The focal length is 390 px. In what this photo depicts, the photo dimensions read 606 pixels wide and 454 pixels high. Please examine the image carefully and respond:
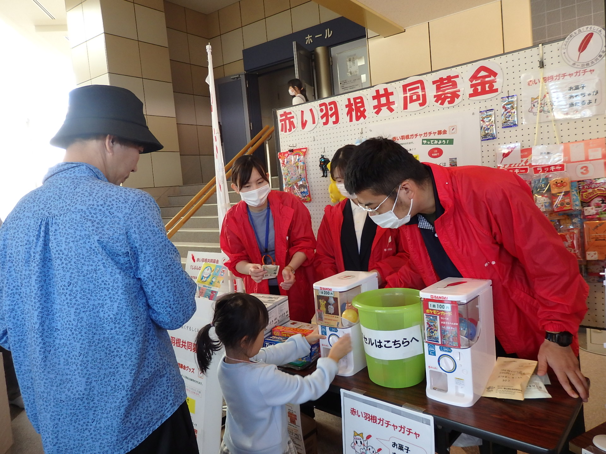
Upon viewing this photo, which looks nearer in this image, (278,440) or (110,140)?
(110,140)

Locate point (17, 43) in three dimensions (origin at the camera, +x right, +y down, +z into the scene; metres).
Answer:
(-4.87, -3.13, 6.71)

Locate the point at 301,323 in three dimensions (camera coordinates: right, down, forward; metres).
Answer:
(-0.01, 0.41, 1.68)

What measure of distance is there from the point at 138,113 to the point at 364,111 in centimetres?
184

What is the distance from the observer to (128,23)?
6633 millimetres

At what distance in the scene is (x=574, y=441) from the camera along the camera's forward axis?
100cm

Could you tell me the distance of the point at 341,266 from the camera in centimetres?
218

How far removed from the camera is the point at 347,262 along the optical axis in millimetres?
2162

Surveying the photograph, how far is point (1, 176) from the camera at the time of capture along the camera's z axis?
18.2 feet

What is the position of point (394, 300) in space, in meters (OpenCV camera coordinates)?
(0.32, 0.26, 1.36)

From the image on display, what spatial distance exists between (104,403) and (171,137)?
694cm

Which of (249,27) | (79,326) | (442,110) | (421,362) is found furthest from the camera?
(249,27)

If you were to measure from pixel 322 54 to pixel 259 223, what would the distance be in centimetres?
514

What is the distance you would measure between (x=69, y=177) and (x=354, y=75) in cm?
601

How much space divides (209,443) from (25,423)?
198cm

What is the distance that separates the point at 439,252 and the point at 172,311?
934 mm

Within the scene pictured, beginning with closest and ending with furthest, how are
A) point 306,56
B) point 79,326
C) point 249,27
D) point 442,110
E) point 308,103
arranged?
point 79,326, point 442,110, point 308,103, point 306,56, point 249,27

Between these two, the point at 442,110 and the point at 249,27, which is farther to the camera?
the point at 249,27

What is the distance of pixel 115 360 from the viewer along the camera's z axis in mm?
1006

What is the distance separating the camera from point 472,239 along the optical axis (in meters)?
1.31

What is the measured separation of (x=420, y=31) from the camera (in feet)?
10.8

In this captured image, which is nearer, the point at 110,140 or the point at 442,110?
the point at 110,140

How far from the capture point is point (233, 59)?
8.02 m
